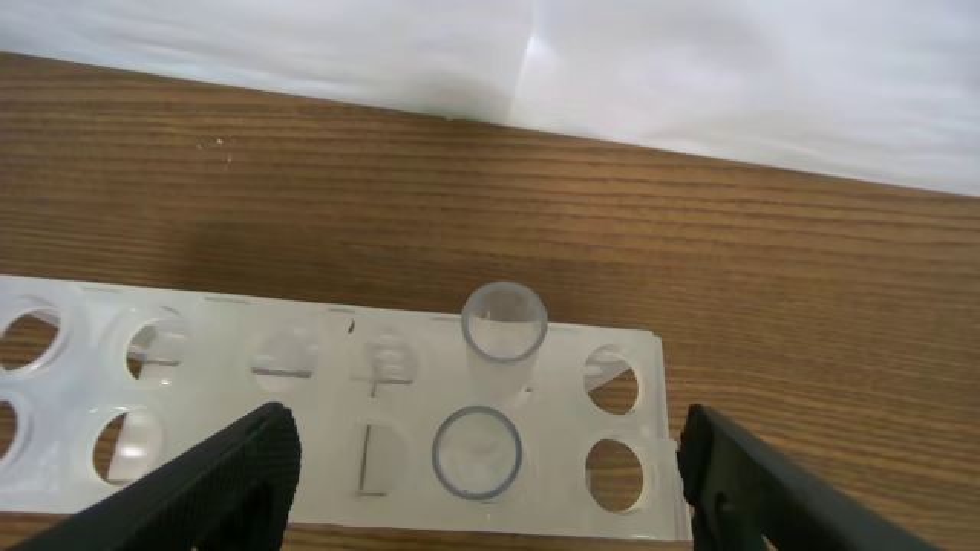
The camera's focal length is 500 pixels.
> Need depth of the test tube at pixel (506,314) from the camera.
Around 14.3 cm.
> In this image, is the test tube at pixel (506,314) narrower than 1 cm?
no
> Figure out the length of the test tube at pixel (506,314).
It comes to about 3.1 cm.
